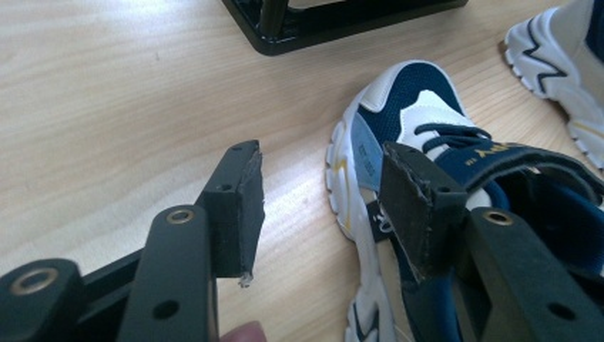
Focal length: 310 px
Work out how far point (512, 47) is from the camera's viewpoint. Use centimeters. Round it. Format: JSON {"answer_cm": 31}
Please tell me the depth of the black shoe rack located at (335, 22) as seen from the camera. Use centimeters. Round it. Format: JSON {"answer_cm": 25}
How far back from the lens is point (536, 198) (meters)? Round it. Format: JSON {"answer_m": 0.12}
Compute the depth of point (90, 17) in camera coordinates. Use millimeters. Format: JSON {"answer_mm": 206}
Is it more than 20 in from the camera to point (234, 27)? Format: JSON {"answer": false}
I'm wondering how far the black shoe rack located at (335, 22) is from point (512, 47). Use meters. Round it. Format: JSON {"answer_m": 0.19}
